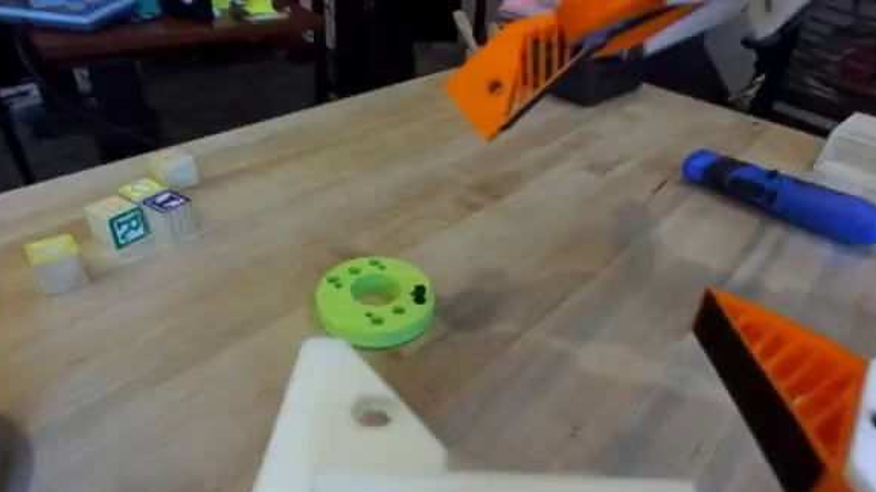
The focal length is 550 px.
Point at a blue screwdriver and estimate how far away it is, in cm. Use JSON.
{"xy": [835, 214], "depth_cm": 55.8}
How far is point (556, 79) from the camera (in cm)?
30.7
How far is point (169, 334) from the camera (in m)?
0.384
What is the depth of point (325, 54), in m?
2.530
